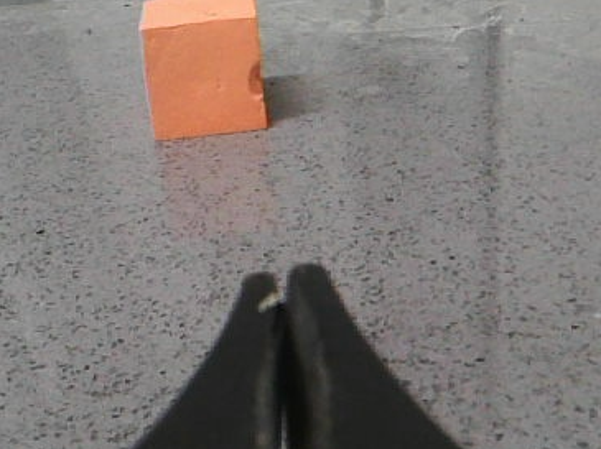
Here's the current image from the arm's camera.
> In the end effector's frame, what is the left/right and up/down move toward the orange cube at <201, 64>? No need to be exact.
4 cm to the left, then 5 cm down
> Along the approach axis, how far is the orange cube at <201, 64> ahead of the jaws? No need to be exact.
28 cm
